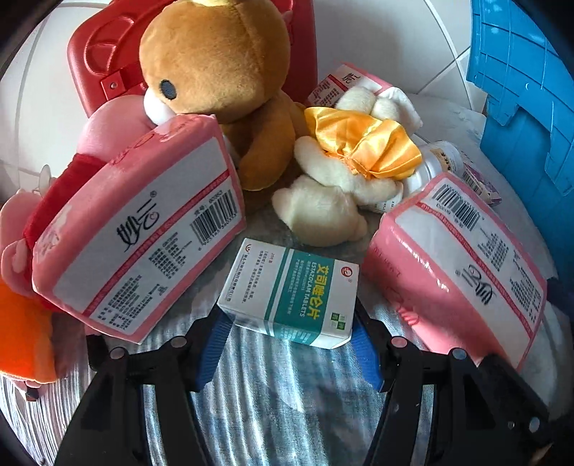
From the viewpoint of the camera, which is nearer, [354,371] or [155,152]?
[155,152]

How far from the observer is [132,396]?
4.7 centimetres

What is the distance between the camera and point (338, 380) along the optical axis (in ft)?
0.31

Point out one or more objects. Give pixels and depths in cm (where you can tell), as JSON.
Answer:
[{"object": "white-and-teal medicine box", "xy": [291, 290], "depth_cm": 9.0}, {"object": "yellow bow", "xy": [359, 154]}, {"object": "brown teddy bear", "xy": [222, 79]}]

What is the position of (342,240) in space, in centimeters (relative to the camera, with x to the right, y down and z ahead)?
(3.4, -0.1, 13.0)

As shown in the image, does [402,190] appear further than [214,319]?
Yes

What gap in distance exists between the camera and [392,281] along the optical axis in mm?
106

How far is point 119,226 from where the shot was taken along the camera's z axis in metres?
0.07

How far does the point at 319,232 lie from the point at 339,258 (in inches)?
0.94

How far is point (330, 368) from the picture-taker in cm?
9.8

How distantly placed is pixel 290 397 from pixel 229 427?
3.7 centimetres

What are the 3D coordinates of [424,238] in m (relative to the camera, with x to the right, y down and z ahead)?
(0.064, -0.002, 0.088)

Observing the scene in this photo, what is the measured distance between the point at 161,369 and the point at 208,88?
0.12 metres

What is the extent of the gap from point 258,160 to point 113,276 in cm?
9.3

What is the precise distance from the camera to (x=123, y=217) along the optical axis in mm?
68

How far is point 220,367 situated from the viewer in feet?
0.33

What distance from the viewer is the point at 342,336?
0.08 meters

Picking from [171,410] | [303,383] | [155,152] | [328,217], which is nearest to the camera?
[171,410]
